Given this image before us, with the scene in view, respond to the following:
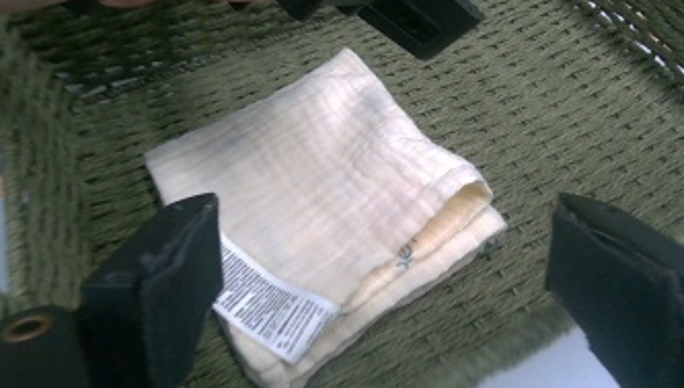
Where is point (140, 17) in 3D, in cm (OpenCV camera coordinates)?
(-12.0, -10.5, 26.4)

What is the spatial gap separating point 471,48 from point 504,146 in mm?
87

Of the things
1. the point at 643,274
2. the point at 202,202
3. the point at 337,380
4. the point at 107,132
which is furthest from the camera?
the point at 107,132

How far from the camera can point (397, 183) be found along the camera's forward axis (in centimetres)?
21.7

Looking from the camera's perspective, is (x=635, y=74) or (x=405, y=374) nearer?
(x=405, y=374)

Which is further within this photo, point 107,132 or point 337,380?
point 107,132

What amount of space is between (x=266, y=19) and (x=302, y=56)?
0.115 ft

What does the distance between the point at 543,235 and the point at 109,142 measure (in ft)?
0.844

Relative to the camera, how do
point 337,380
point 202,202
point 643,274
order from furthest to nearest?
point 337,380 > point 202,202 > point 643,274

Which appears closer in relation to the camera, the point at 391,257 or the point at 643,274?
the point at 643,274

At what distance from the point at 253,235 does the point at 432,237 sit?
0.086 meters

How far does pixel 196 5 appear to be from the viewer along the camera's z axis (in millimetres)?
275

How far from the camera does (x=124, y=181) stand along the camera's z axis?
25.7 cm

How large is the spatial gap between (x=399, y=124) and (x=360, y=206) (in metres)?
0.049

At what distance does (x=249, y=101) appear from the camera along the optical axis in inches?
11.40

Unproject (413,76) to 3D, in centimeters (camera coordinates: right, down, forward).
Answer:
(4.8, -7.9, 29.9)

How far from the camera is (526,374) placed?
20.5 cm

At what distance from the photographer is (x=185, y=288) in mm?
77

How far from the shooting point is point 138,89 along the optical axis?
29.6cm

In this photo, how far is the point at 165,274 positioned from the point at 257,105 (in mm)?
196

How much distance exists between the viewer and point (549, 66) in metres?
0.301

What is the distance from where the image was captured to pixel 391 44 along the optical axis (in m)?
0.316

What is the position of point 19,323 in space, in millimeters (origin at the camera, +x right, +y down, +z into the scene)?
(-45, 18, 63)
